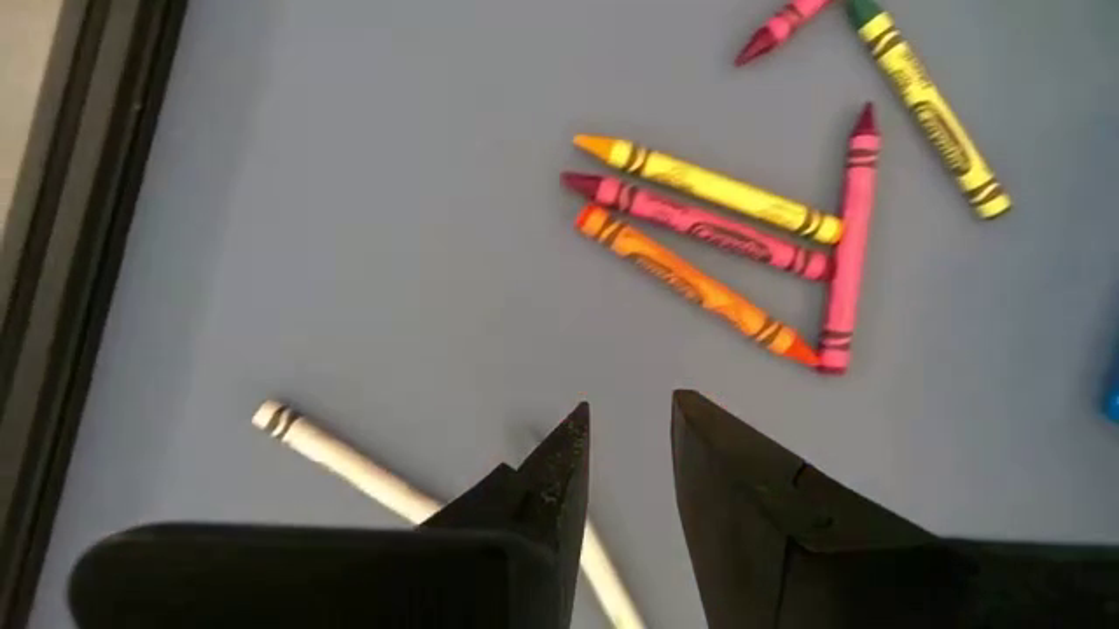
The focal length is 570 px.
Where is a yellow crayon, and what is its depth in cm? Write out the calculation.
Pixel: (651, 165)
Edges: (575, 137), (840, 233)
Size in the image = sqrt((840 - 575)^2 + (233 - 137)^2) = 282 px
True size ≈ 9.1 cm
Distance from the camera = focal length * true size / size in the image = 570 * 9.1 / 282 = 18.4 cm
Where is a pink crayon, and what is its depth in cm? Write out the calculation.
Pixel: (623, 198)
Edges: (563, 175), (829, 271)
Size in the image = sqrt((829 - 563)^2 + (271 - 175)^2) = 283 px
True size ≈ 9.2 cm
Distance from the camera = focal length * true size / size in the image = 570 * 9.2 / 283 = 18.5 cm
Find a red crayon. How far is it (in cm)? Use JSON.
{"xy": [763, 37], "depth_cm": 18.3}
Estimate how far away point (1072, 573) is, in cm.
3.4
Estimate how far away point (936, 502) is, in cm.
19.1
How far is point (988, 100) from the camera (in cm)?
19.4
